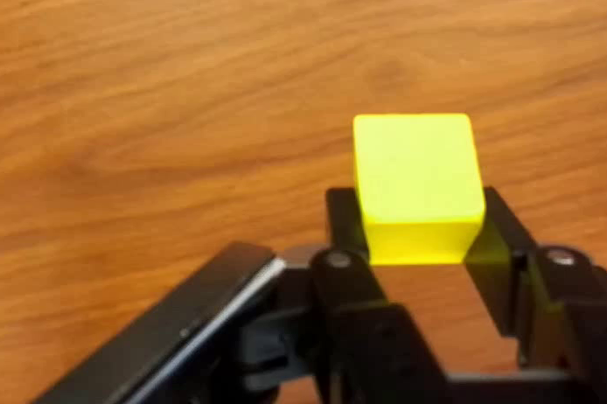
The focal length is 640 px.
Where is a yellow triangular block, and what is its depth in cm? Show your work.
Location: (418, 166)
Edge pixels: (417, 113), (422, 265)
Size in the image = √((422 − 417)² + (265 − 113)²) = 152 px
True size ≈ 3.9 cm
Depth = focal length × true size ÷ size in the image = 640 × 3.9 ÷ 152 = 16.4 cm
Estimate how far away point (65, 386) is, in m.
0.09
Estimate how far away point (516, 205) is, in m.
0.27
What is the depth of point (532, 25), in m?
0.27
